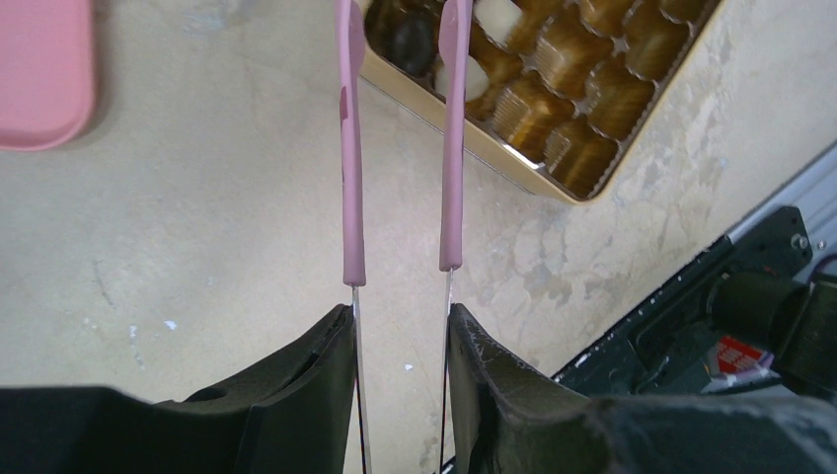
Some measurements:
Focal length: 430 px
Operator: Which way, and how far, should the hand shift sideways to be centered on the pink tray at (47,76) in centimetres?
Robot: 18.9 to the left
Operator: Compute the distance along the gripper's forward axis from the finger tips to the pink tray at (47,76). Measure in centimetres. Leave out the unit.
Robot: 13.0
